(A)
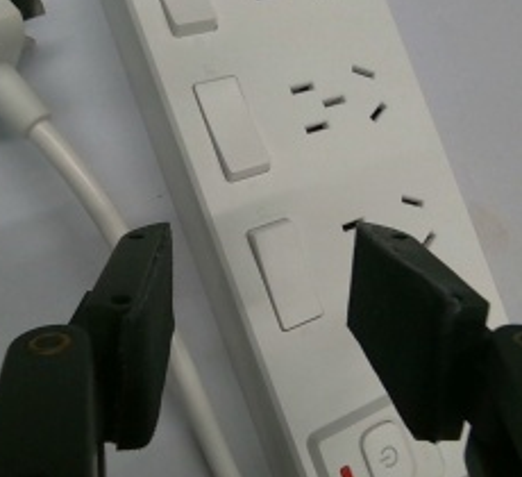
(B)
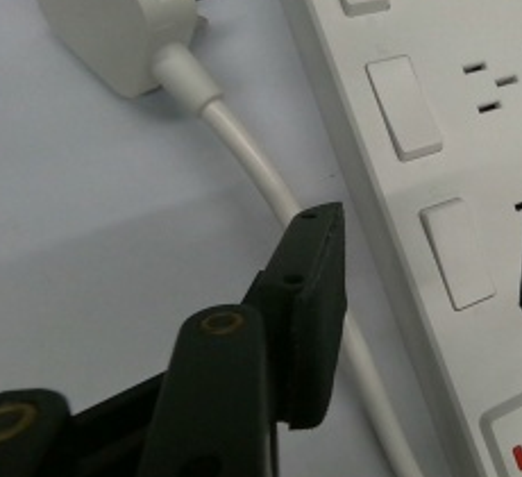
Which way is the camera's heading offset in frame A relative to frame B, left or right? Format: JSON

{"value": "right"}

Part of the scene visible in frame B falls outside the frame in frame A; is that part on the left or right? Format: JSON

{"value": "left"}

